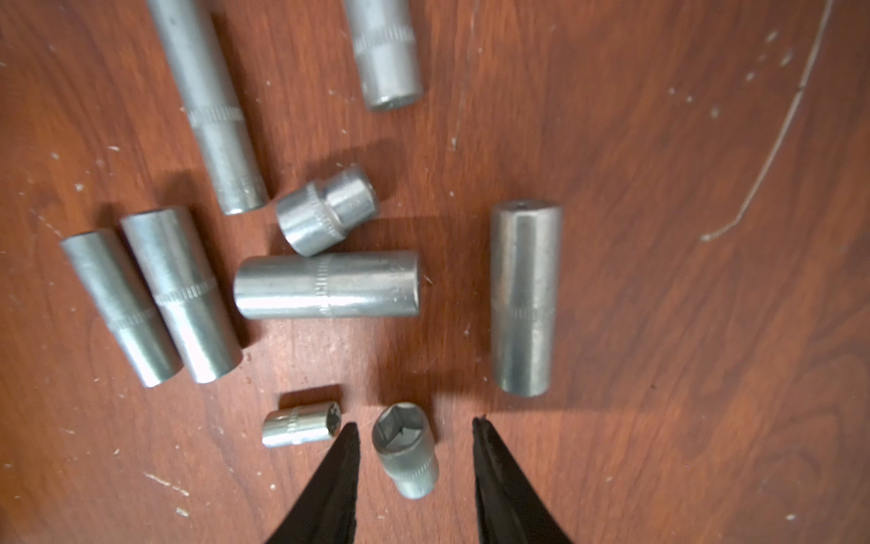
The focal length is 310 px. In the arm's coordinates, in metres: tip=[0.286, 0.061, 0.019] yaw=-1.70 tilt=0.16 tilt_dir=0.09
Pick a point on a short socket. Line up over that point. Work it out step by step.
Short socket: at (408, 451)
Where the gripper would land: (425, 442)
Offset right in the image ≈ -0.004 m
Offset up in the image ≈ 0.003 m
Image right, in the arm's axes = (cos(yaw), sin(yaw)) = (cos(-1.70), sin(-1.70)) = (-0.129, -0.992)
Image up, in the arm's axes = (-sin(yaw), cos(yaw)) = (0.992, -0.129)
Move = offset right · image right + offset up · image up = -0.004 · (-0.129, -0.992) + 0.003 · (0.992, -0.129) = (0.003, 0.004) m
Goal = tip + move = (0.286, 0.061) + (0.003, 0.004) = (0.289, 0.065) m
Distance to move = √(0.003² + 0.004²) = 0.005 m
Lined up before the move (within 0.02 m)? 0.005 < 0.02, so yes
